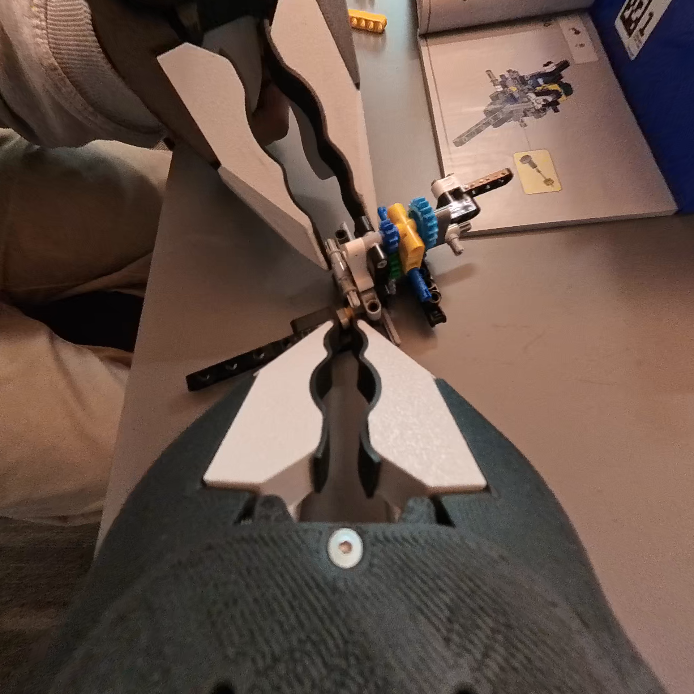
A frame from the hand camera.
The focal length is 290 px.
How do the point at (692,79) and the point at (125,312) compare, which is closer to the camera? -> the point at (692,79)
Give me the direct distance from the point at (4,617) to the point at (639,460). -> 1408 mm
How far is the point at (184,46) from where the picture was taken? -> 113 mm
Camera distance of the point at (4,617)? -> 781 mm
Is the point at (639,460) less than 70 mm out from the lens? Write 1 for yes and 0 for no. -> 0
Tell me if the point at (172,35) is nearer to the camera than 200 mm. Write 1 for yes and 0 for no. -> 1
